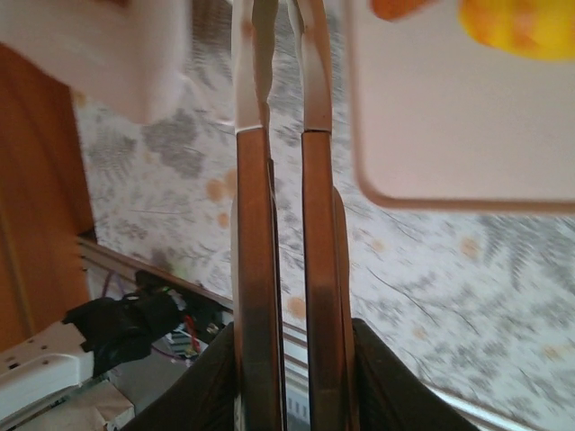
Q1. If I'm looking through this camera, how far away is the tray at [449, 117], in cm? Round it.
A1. Looks like 26 centimetres.

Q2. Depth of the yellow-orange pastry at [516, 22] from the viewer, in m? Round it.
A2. I'd say 0.20 metres.

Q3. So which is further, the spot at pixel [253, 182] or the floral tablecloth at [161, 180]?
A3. The floral tablecloth at [161, 180] is deeper.

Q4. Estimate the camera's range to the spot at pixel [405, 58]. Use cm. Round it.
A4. The depth is 27 centimetres.

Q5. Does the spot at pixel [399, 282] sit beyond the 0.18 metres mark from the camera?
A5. Yes

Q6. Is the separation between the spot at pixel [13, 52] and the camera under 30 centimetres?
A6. No

